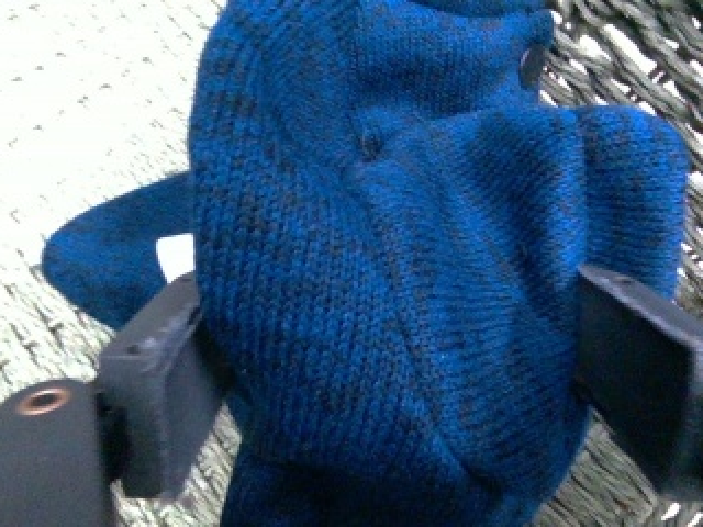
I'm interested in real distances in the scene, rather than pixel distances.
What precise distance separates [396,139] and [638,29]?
84mm

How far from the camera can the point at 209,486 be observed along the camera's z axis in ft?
0.56

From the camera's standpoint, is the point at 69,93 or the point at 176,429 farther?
the point at 69,93

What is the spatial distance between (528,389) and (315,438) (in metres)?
0.04

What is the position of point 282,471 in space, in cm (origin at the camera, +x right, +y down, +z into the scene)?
(-1.2, 3.5, 8.0)

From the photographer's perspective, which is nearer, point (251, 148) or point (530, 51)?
point (251, 148)

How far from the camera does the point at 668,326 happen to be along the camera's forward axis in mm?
69

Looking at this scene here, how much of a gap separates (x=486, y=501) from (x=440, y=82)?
0.266ft

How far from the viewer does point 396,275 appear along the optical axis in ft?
0.25

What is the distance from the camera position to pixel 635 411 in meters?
0.07

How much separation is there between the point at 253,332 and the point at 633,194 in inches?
2.79

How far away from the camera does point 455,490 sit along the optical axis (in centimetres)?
7.5

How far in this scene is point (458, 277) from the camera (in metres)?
0.08

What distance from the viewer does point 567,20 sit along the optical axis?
0.14 m

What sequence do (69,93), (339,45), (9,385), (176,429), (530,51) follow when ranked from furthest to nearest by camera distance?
(69,93) → (9,385) → (530,51) → (339,45) → (176,429)

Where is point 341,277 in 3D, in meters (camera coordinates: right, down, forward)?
(-0.002, 0.002, 0.073)

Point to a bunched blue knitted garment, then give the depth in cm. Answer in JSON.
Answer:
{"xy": [407, 253], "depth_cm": 7.9}

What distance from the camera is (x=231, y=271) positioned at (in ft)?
0.24
